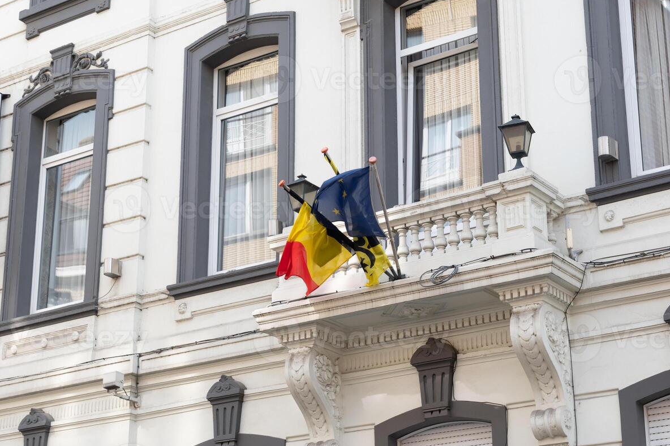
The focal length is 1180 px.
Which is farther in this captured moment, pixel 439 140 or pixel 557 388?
pixel 439 140

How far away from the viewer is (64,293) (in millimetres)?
14719

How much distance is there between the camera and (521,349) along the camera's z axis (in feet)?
33.3

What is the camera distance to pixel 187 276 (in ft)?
43.5

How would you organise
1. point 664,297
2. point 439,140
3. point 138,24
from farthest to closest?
point 138,24, point 439,140, point 664,297

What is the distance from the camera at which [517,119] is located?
10498 mm

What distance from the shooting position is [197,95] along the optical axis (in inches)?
556

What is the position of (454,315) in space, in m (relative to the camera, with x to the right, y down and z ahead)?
(1.11, 0.87, 11.08)

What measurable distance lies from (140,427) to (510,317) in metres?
4.66

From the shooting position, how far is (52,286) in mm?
14896

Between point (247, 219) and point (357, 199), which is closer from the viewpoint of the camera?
point (357, 199)

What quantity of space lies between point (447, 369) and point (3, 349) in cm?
614

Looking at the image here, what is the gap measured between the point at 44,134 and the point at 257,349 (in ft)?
17.0

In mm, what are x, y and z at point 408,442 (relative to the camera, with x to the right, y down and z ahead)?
(698, 2093, 11295)

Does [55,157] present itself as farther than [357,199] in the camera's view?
Yes

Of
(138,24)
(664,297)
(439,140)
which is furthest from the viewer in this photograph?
(138,24)

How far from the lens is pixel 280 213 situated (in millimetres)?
13039

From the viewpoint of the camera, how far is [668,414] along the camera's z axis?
999 centimetres

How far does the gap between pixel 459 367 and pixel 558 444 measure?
4.35 ft

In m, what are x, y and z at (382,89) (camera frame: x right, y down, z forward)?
(0.51, -1.44, 12.69)

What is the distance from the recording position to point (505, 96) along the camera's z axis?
11.7 meters

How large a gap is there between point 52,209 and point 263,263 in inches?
156

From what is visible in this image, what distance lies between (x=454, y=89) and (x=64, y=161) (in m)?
5.60
